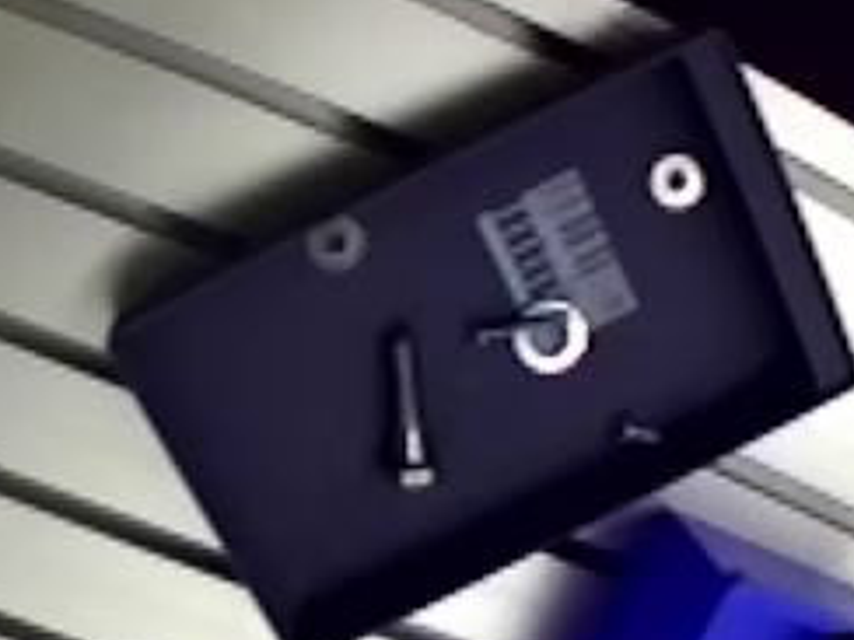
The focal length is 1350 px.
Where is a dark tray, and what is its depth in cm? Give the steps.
Position in the image: (253, 354)
Edge pixels: (202, 499), (789, 202)
Span in the image = sqrt((789 - 202)^2 + (499 - 202)^2) = 658 px
Real span ≈ 21.0 cm
Distance from the camera = focal length * real span / span in the image = 1350 * 21.0 / 658 = 43.1 cm
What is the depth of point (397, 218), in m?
0.41
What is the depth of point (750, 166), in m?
0.38
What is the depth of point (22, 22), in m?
0.39
